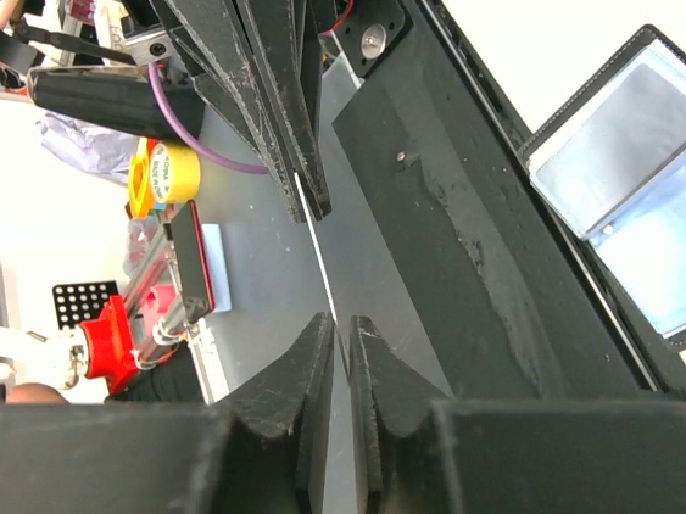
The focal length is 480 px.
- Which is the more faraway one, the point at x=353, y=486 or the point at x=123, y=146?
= point at x=123, y=146
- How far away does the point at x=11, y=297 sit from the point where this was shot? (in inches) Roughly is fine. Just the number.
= 78
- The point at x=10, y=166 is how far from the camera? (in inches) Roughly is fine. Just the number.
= 91
